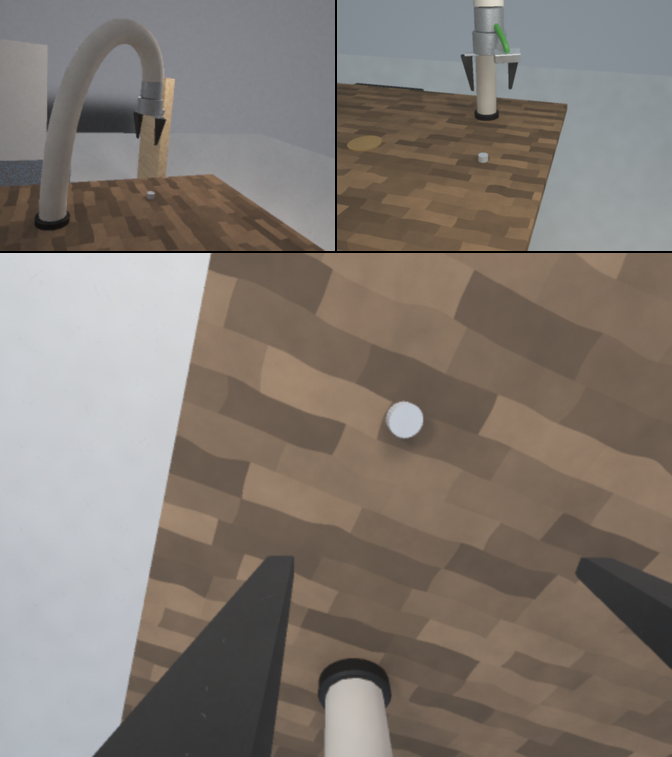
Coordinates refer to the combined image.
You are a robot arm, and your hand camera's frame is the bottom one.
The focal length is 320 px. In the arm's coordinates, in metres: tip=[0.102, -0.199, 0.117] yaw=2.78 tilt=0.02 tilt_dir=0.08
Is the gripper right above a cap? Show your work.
Cap: at (404, 420)
Spot straight below the gripper: (369, 437)
Gap right in the image ≈ 0.025 m
Gap up in the image ≈ 0.018 m
Image right, in the arm's axes = (cos(yaw), sin(yaw)) = (cos(2.78), sin(2.78)) = (-0.935, 0.354)
Image up, in the arm's axes = (-sin(yaw), cos(yaw)) = (-0.354, -0.935)
Move = gap right × image right + gap up × image up = 0.025 × (-0.935, 0.354) + 0.018 × (-0.354, -0.935) = (-0.030, -0.008) m
New position = tip + move = (0.102, -0.199) + (-0.030, -0.008) = (0.072, -0.207) m
Distance to move = √((-0.030)² + (-0.008)²) = 0.031 m
Lined up (within 0.02 m)? 0.031 ≥ 0.02, so no
